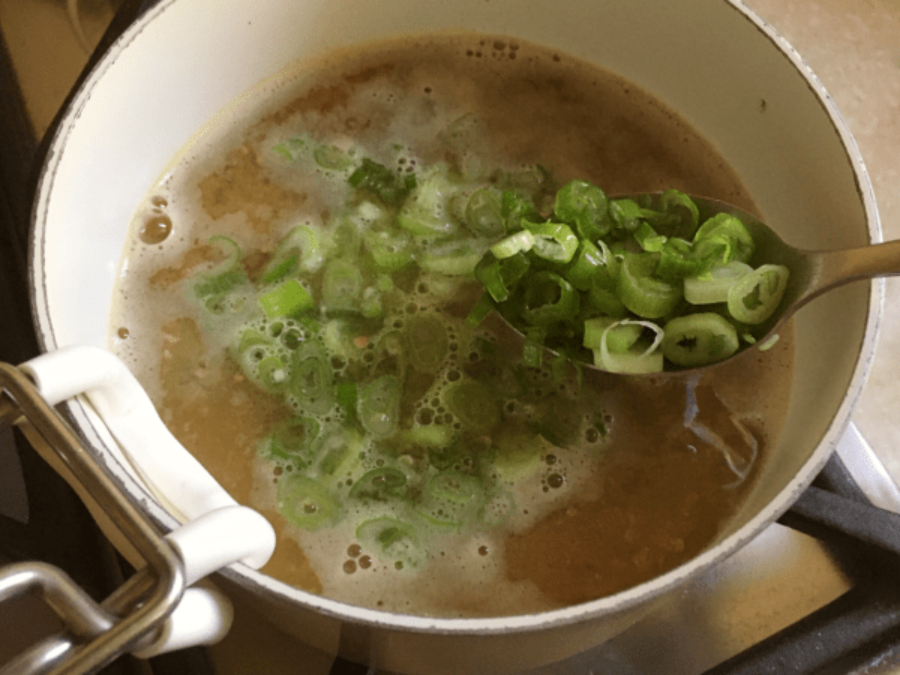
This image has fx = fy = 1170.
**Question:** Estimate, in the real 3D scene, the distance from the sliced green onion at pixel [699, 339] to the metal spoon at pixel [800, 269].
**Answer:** Just about 2.6 centimetres.

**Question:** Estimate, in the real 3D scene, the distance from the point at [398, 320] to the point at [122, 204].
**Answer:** Just about 7.2 centimetres.

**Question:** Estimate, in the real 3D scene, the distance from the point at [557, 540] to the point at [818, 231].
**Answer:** Just about 9.2 centimetres.

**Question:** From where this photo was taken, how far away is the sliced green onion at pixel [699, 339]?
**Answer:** Its depth is about 25.6 centimetres.

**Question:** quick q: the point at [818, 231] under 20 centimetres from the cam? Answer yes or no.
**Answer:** no

